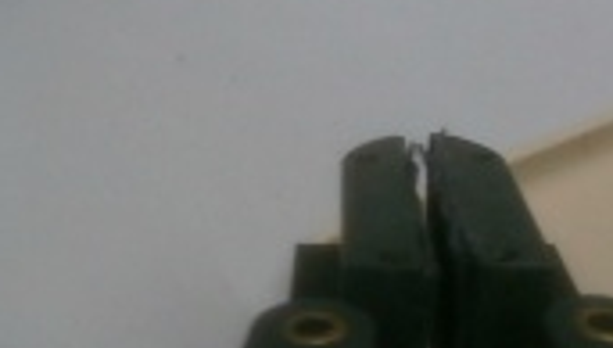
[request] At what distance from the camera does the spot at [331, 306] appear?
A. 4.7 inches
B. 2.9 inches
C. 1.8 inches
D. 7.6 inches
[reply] B
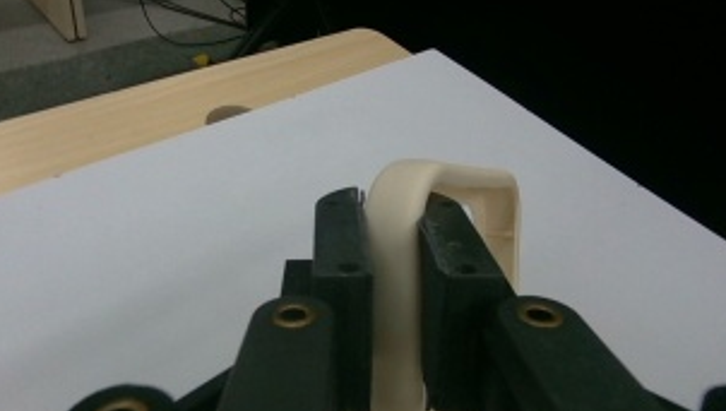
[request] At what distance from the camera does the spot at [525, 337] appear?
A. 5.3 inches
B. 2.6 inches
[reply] B
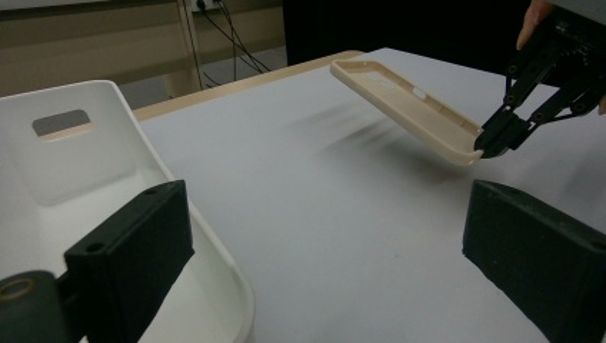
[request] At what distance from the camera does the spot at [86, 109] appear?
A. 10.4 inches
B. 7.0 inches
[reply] A
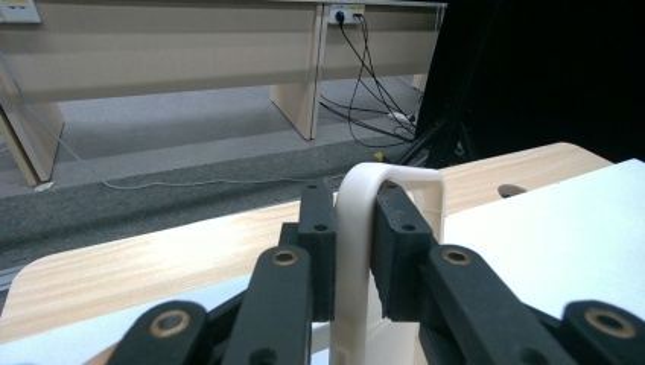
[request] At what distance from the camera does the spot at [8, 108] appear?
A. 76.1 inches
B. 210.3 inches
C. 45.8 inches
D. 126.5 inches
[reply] C
